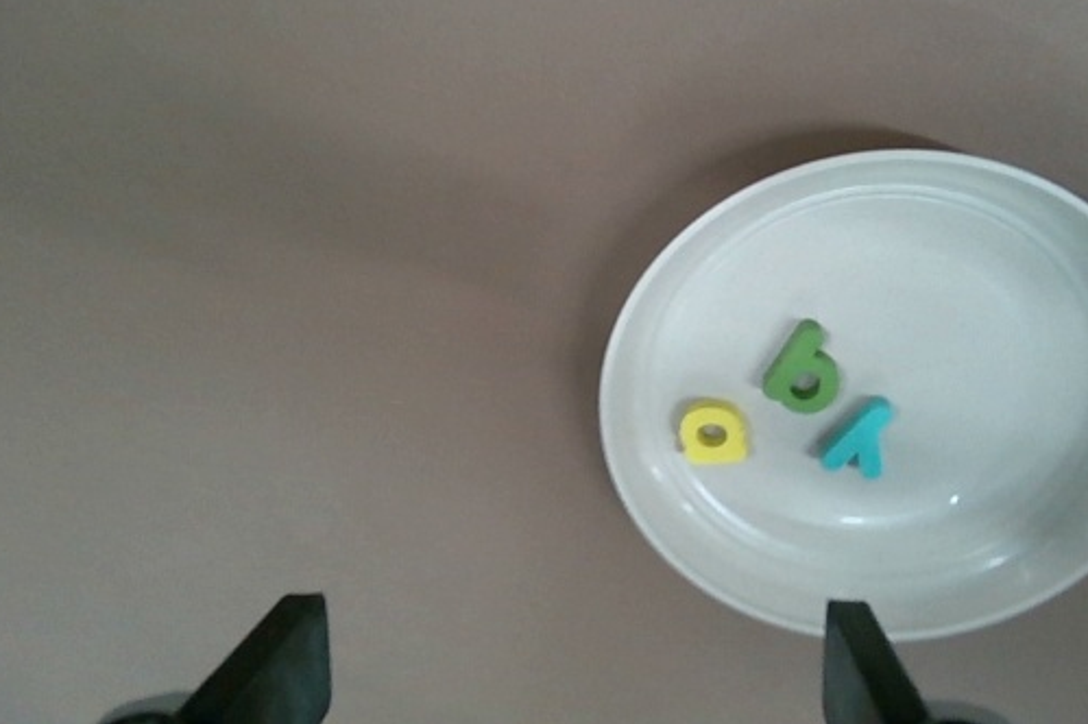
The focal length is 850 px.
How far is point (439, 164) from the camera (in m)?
0.302
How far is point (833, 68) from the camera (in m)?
0.271
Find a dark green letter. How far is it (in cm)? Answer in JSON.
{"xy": [803, 367], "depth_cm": 30.4}
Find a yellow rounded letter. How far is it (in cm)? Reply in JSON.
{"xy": [709, 430], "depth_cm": 33.0}
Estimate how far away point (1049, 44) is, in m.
0.260
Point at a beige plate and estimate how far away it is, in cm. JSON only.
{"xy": [1006, 286], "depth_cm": 28.9}
